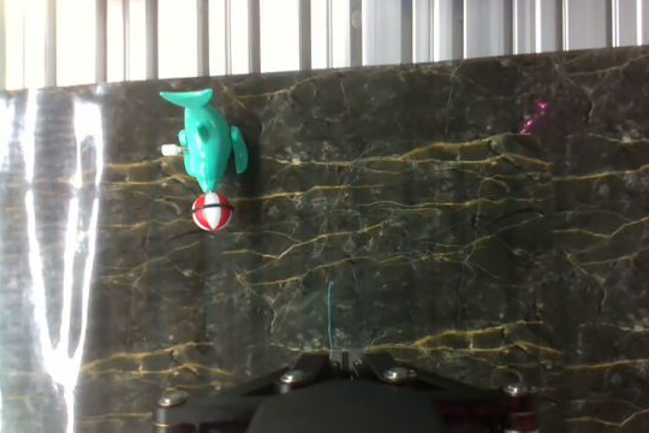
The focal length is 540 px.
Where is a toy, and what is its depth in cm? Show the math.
Position in the image: (212, 140)
Opposite edges: (185, 163), (241, 136)
Apparent span = √((241 - 185)² + (163 - 136)²) = 62 px
True span ≈ 4.8 cm
Depth = focal length · true span / apparent span = 540 · 4.8 / 62 = 41.8 cm
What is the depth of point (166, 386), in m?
0.428
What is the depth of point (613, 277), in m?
0.427
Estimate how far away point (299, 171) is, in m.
0.428
